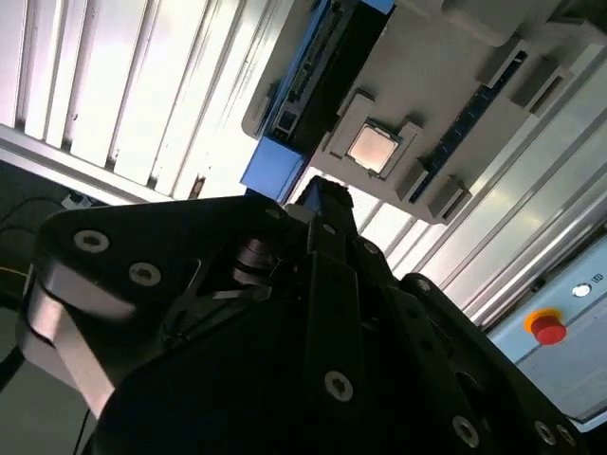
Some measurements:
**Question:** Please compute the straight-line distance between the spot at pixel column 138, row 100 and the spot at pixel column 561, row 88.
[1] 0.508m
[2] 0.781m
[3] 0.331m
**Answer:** 3

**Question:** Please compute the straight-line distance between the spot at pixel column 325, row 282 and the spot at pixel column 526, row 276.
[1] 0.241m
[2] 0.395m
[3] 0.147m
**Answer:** 2

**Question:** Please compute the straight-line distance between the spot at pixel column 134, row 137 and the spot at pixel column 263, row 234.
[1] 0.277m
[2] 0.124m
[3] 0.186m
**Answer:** 1

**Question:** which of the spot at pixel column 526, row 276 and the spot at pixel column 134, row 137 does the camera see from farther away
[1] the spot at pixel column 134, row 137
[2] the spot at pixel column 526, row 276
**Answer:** 2

